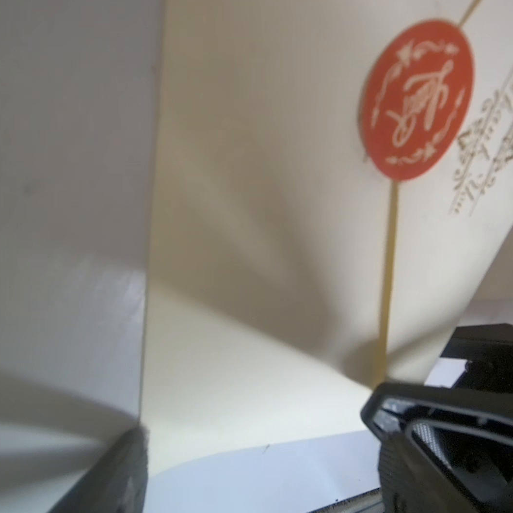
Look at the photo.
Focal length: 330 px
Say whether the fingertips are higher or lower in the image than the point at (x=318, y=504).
In the image, the fingertips appear higher than the point at (x=318, y=504).
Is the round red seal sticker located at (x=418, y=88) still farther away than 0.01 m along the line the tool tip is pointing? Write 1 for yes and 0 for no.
1
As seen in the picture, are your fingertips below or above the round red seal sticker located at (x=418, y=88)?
In the picture, the fingertips are below the round red seal sticker located at (x=418, y=88).
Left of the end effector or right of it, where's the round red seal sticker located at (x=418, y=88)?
Easy: right.
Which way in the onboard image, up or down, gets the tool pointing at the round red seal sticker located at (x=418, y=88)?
Move the hand up.
